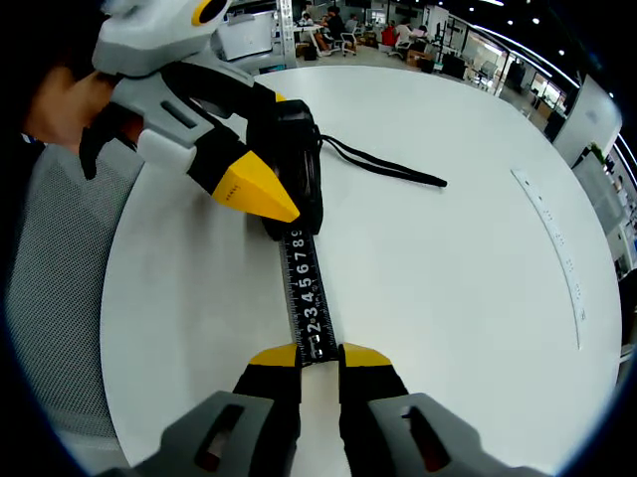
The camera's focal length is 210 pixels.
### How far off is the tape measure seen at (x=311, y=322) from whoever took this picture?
4.6 inches.

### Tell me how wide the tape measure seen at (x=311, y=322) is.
0.9 inches.

